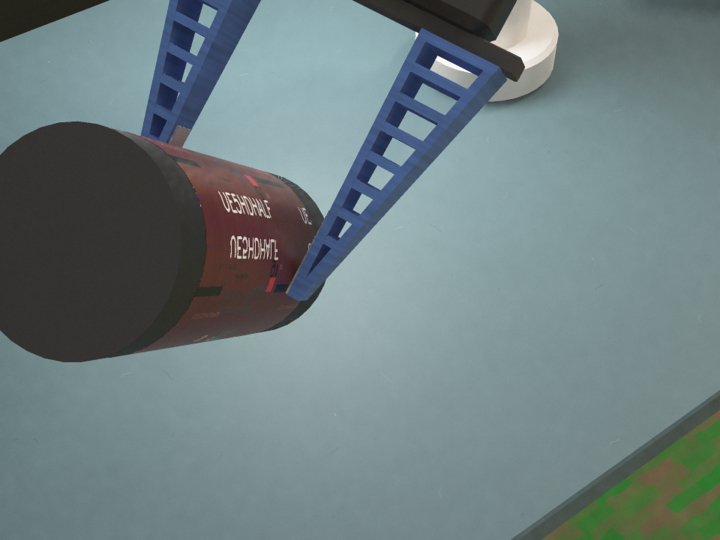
Prompt: Camera distance of the bottle seen at <142, 244>?
Response: about 24.3 cm

Prompt: Can you tell how far point <28, 325> is from the camera?
Response: about 25.1 cm

Prompt: Distance of point <512, 43> from the lens?
Response: about 79.1 cm

